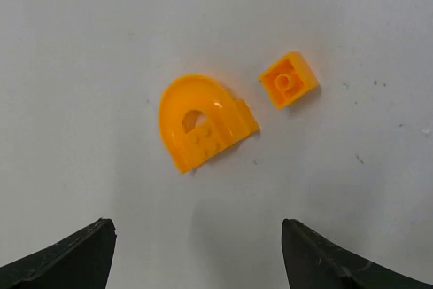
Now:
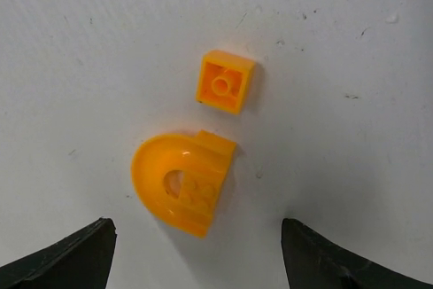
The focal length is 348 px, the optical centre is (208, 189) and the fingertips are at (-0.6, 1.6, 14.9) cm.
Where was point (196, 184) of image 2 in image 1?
[209, 133]
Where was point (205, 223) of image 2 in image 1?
[192, 164]
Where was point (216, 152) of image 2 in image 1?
[240, 122]
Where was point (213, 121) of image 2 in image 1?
[255, 101]
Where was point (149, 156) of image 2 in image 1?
[189, 86]
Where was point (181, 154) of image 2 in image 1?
[213, 103]
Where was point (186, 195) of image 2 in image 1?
[194, 136]
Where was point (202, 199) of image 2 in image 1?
[203, 148]
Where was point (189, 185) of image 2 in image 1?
[202, 131]
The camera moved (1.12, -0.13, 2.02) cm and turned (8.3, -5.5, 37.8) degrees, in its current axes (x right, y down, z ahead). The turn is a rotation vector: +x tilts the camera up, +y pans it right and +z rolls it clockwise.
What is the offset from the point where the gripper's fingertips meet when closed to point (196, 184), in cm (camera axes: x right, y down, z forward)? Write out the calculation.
Match in image 1: (209, 133)
Lens distortion: small
With the camera's turn undone = (209, 133) rotated by (-8.3, 5.5, -37.8) degrees = (222, 181)
Parallax in x = 222 − 196 = 26 px
Pixels from centre = 222 − 208 = 14 px
Depth = (focal length × move right − pixels from centre × move ahead) / parallax = (348 × 1.12 − 14 × 2.02) / 26 = (389.76 − 28.28) / 26 = 361.48 / 26 = 13.9 cm
Right of the camera = (x − centre x) × depth / focal length = (196 − 208) × 13.9 / 348 = -0.5 cm
Down from the camera = (y − centre y) × depth / focal length = (184 − 189) × 13.9 / 348 = -0.2 cm
Offset = (right, down, depth) − fingertips = (-0.5, -0.2, 13.9) − (-0.6, 1.6, 14.9) = (0.1, -1.8, -1.0) cm
Is that point where the fingertips would close? no
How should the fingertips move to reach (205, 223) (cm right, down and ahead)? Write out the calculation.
Match in image 1: (192, 164)
Lens distortion: small
With the camera's turn undone = (192, 164) rotated by (-8.3, 5.5, -37.8) degrees = (227, 215)
Parallax in x = 227 − 205 = 22 px
Pixels from centre = 227 − 208 = 19 px
Depth = (focal length × move right − pixels from centre × move ahead) / parallax = (348 × 1.12 − 19 × 2.02) / 22 = (389.76 − 38.38) / 22 = 351.38 / 22 = 16.0 cm
Right of the camera = (x − centre x) × depth / focal length = (205 − 208) × 16.0 / 348 = -0.1 cm
Down from the camera = (y − centre y) × depth / focal length = (223 − 189) × 16.0 / 348 = 1.6 cm
Offset = (right, down, depth) − fingertips = (-0.1, 1.6, 16.0) − (-0.6, 1.6, 14.9) = (0.5, 0.0, 1.1) cm
Is that point where the fingertips would close? maybe
